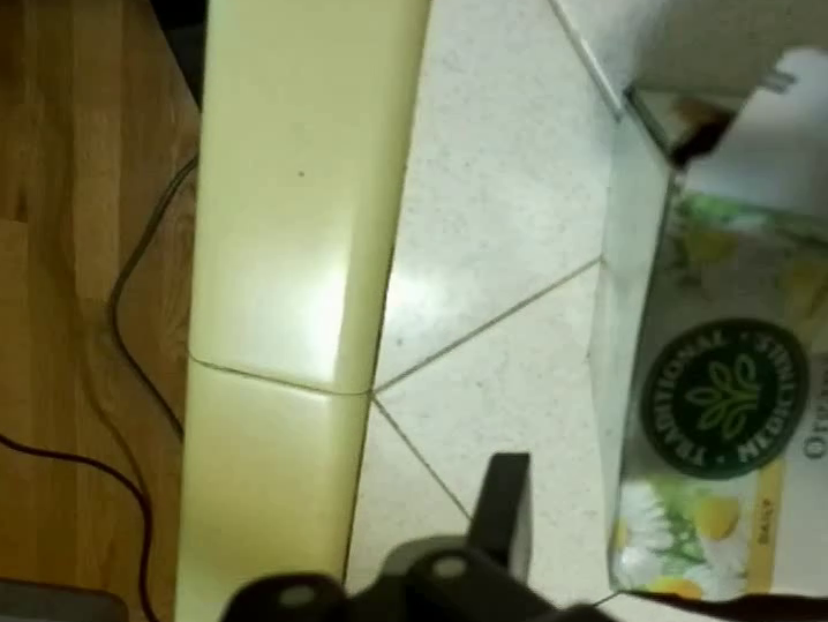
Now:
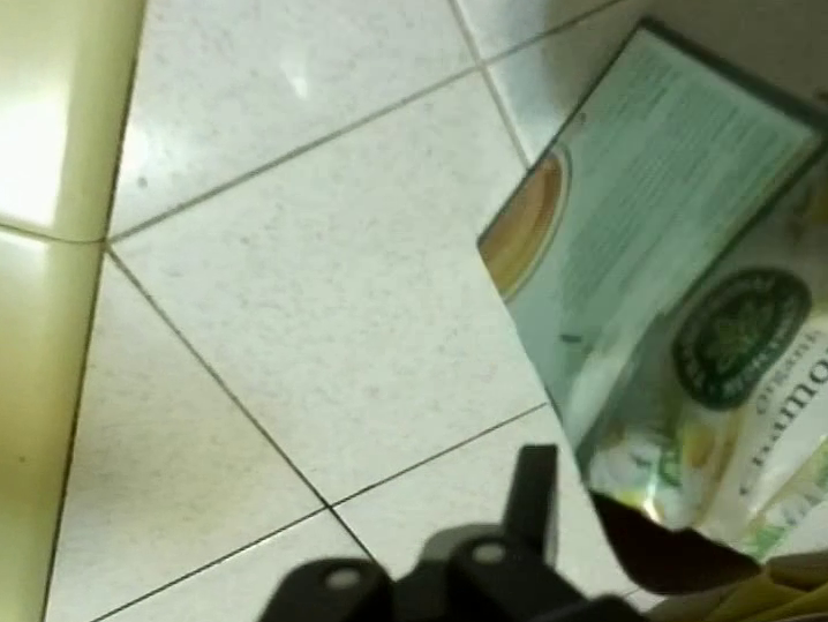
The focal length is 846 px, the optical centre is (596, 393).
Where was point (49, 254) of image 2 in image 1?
[330, 405]
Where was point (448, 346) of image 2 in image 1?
hidden
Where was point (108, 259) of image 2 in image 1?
[374, 406]
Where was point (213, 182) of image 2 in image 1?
[453, 337]
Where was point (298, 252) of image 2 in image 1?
[522, 391]
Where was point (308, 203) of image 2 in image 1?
[529, 348]
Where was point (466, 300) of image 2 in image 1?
hidden
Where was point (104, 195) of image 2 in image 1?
[370, 355]
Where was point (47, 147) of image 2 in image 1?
[329, 321]
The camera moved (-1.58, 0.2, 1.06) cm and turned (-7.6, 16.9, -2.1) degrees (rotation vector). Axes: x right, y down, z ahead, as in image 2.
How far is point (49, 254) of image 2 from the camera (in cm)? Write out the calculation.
Match in image 1: (330, 405)
Lens distortion: small
Without the rotation = (330, 405) rotated by (7.6, -16.9, 2.1) degrees = (15, 268)
Shift in x = 15 − 49 = -34 px
Pixels from centre = 15 − 596 = -581 px
Depth = (focal length × move right − pixels from centre × move ahead) / shift = (846 × (-1.58) − (-581) × 1.06) / (-34) = (-1336.68 − (-615.86)) / (-34) = -720.82 / (-34) = 21.2 cm
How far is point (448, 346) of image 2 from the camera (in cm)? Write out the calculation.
Match in image 1: hidden, so can't triangulate
Depth by eye ≈ 26.4 cm
